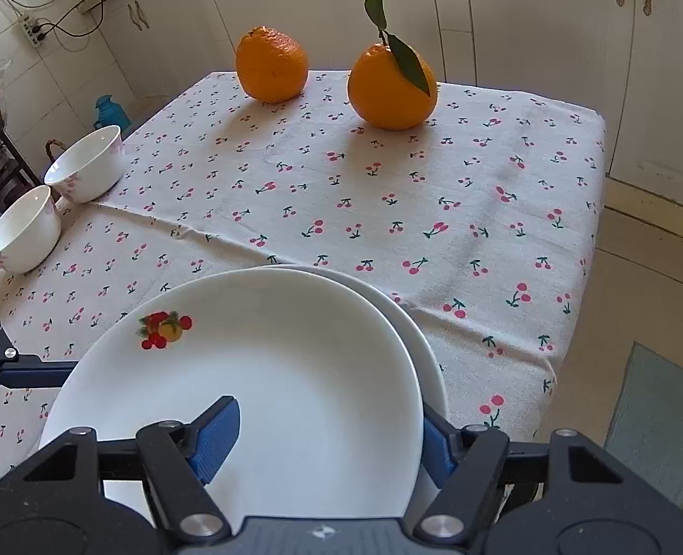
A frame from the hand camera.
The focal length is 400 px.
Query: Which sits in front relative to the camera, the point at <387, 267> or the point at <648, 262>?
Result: The point at <387, 267>
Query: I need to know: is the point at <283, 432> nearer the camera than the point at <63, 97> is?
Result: Yes
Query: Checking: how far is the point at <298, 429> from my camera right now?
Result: Around 15.0 cm
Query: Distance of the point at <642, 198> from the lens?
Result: Around 84.4 cm
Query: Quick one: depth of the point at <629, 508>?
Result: Around 5.0 cm
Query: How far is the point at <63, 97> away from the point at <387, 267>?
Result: Around 195.4 cm
